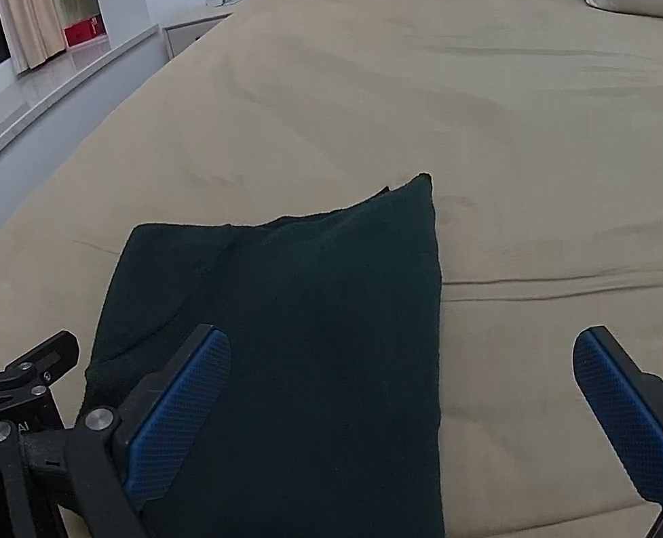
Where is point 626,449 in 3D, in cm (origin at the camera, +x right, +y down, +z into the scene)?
(6.1, 4.3, 7.0)

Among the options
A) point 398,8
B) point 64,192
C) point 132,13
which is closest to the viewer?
point 64,192

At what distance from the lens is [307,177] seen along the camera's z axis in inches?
16.73

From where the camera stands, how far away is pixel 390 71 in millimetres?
587

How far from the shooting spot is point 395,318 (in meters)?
0.255

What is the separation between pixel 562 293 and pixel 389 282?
12.9 centimetres

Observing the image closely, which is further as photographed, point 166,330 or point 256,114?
point 256,114

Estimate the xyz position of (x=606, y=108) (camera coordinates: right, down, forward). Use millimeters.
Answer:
(355, -205, 439)

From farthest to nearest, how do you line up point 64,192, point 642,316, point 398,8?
1. point 398,8
2. point 64,192
3. point 642,316

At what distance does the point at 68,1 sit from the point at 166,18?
2.441 ft

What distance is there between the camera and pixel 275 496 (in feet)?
0.643

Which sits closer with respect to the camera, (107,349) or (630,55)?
(107,349)

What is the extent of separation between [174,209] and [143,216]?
1.53 inches

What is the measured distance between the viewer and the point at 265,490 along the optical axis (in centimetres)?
19.9

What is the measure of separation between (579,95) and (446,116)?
20.3 centimetres

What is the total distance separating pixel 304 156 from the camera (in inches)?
17.87

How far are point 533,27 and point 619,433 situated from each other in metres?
0.880

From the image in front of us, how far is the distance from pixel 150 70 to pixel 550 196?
73.04 inches

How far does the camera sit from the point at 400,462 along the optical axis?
20.0cm

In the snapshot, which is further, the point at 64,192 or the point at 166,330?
the point at 64,192

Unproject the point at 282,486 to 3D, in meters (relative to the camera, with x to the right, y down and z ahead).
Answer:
(-0.029, 0.113, 0.199)

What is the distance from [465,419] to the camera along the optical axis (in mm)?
232

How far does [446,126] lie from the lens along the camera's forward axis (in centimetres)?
45.6
